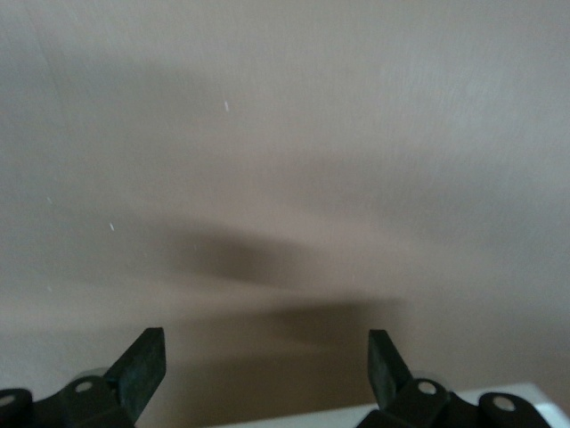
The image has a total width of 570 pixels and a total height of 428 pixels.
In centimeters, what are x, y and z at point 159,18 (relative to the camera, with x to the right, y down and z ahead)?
(-6.1, -9.4, 16.2)

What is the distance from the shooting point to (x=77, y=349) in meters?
0.223

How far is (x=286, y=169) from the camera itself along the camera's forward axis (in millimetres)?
190

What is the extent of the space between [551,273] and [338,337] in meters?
0.144

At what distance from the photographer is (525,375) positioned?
0.250 m

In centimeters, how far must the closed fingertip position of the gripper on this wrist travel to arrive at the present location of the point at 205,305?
6.7

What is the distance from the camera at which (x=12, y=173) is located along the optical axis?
18.3 cm

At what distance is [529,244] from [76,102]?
271 mm

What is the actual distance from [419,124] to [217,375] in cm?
20.4

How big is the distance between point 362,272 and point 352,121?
9.1cm

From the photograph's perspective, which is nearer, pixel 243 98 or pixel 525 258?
pixel 243 98

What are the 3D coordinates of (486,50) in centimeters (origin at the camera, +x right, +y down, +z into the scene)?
(10.1, -8.5, 17.4)

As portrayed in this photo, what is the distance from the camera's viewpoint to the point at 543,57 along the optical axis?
177mm

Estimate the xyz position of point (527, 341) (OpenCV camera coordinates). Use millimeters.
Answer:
(168, 86, 239)

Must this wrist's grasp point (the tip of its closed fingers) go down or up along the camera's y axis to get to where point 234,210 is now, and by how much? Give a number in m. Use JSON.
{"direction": "up", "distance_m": 0.066}

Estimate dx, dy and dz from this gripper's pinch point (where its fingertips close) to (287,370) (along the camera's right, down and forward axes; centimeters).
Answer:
(1.0, 4.3, 7.3)

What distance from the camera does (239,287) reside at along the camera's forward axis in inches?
8.40

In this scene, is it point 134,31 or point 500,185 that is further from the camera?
point 500,185

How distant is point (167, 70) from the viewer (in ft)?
0.558

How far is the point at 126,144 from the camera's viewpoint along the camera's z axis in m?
0.181

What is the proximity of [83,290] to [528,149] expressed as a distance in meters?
0.274

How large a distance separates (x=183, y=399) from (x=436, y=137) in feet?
0.777

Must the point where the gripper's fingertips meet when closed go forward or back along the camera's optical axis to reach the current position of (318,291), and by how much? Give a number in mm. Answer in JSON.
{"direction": "forward", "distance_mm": 53}

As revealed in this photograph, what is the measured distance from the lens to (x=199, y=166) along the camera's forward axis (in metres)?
0.187

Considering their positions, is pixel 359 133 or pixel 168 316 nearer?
pixel 359 133
